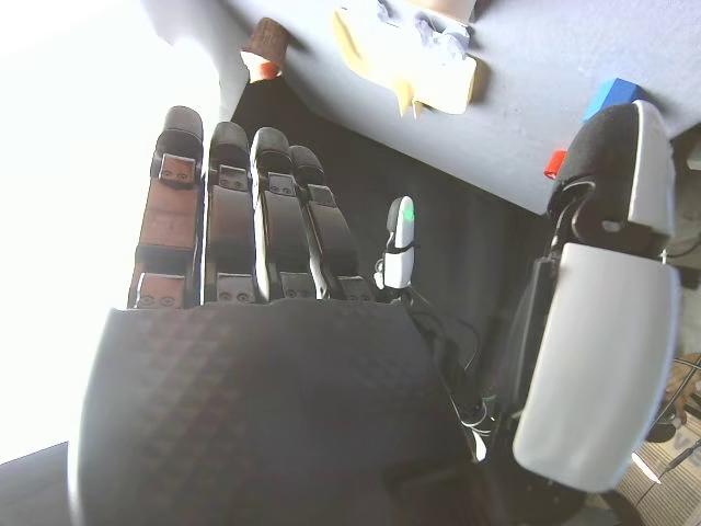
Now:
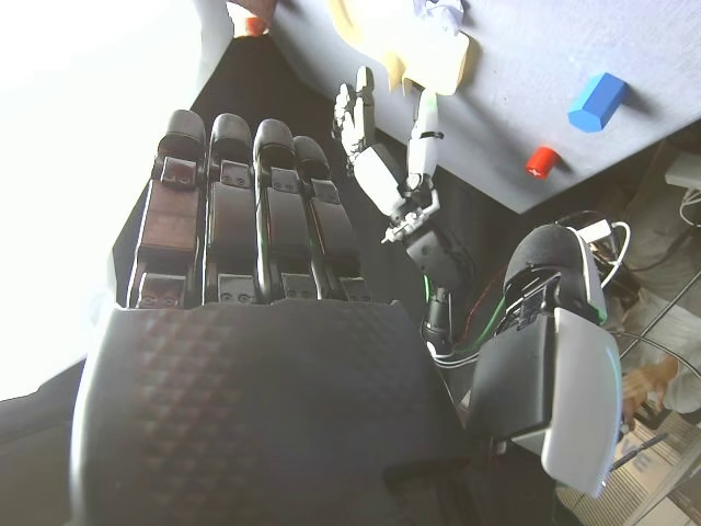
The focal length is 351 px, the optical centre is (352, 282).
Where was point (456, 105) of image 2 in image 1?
[467, 121]
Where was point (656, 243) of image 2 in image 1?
[685, 227]
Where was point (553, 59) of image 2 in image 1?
[562, 71]
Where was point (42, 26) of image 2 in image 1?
[78, 95]
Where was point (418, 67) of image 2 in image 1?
[428, 90]
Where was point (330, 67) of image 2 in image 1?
[341, 98]
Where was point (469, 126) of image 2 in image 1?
[482, 138]
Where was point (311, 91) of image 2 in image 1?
[324, 121]
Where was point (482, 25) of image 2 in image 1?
[488, 47]
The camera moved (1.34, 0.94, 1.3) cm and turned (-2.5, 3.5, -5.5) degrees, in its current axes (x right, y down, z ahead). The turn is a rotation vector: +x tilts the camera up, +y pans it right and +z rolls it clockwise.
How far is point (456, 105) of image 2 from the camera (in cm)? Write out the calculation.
Same point in image 1: (467, 121)
Lens distortion: small
Without the rotation = (467, 121) rotated by (2.5, -3.5, 5.5) degrees = (461, 116)
Disparity in y = 116 - 105 = 11 px
Pixels from centre = 116 - 282 = -166 px
Depth = (focal length * move down - pixels from centre * move ahead) / disparity = (351 * 0.94 - (-166) * 1.3) / 11 = (329.94 - (-215.8)) / 11 = 545.74 / 11 = 49.6 cm
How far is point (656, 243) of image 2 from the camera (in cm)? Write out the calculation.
Same point in image 1: (685, 227)
Lens distortion: too large to triangulate
Depth ~ 113.0 cm
